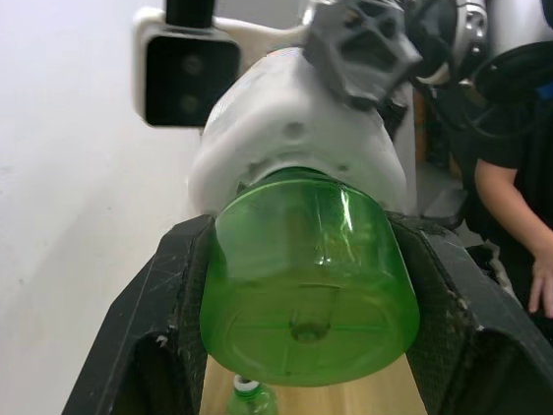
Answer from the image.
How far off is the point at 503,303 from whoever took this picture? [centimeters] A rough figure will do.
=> approximately 6cm
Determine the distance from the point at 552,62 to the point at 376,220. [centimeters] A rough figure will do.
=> approximately 23cm
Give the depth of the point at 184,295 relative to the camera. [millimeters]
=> approximately 66mm
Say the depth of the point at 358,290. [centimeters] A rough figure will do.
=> approximately 7cm
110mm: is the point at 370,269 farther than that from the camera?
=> no
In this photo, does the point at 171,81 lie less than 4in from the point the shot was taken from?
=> no
